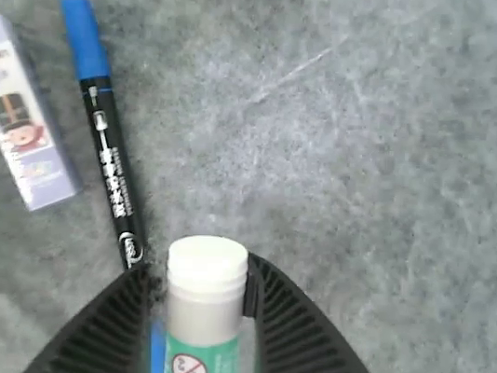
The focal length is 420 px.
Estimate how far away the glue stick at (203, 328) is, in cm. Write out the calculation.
Physical span ≈ 2.0 cm
Opposite edges: (166, 327), (238, 329)
Span in the image = √((238 − 166)² + (329 − 327)²) = 72 px
Distance from the camera = focal length × physical span / span in the image = 420 × 2.0 / 72 = 11.7 cm
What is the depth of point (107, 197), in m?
0.16
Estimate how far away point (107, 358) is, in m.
0.09
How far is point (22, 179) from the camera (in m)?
0.14
